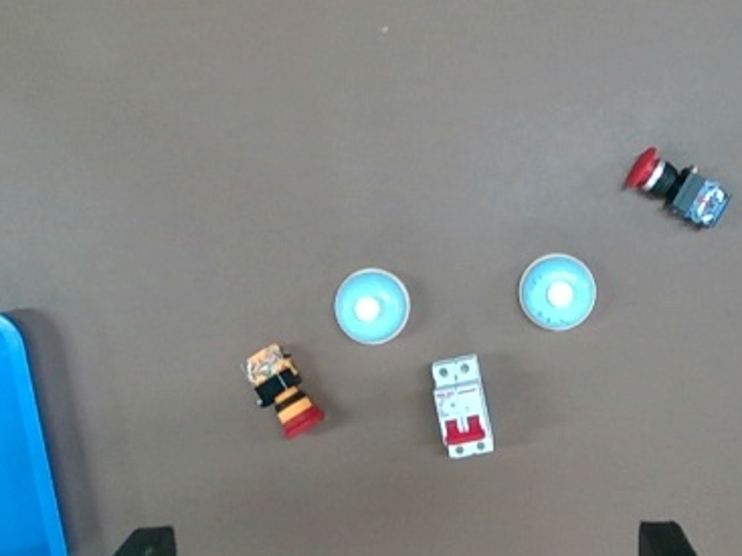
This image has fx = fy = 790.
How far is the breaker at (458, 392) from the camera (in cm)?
62.2
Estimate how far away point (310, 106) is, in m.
0.681
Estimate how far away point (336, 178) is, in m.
0.680
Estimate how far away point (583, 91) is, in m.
0.667
